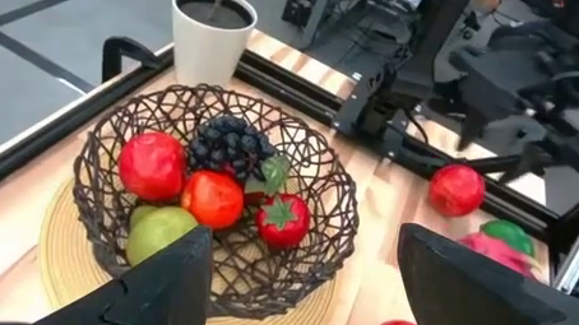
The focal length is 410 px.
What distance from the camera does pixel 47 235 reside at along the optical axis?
1.487 feet

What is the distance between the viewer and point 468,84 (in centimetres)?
39.9

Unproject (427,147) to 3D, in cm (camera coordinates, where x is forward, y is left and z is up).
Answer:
(77.0, -25.2, 2.7)

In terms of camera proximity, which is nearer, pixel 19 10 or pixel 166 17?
pixel 19 10

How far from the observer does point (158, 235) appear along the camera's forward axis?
410mm

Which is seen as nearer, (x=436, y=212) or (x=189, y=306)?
(x=189, y=306)

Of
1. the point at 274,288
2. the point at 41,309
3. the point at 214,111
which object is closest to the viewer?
the point at 41,309

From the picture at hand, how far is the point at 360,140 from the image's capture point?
0.734 meters

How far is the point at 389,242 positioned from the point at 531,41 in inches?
13.05

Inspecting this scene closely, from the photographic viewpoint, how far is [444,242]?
0.307ft

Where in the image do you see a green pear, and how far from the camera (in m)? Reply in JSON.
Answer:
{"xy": [160, 231], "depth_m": 0.412}

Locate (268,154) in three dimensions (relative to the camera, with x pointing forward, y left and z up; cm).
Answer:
(48.8, 2.6, 0.9)

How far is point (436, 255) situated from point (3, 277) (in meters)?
0.471

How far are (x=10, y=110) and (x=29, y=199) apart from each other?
150.9 centimetres

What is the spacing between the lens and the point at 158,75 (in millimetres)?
700

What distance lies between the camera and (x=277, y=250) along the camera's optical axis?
521mm

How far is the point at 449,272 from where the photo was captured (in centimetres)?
8.0

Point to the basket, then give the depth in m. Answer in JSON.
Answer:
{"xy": [213, 194], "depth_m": 0.470}

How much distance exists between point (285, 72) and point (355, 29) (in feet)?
6.912
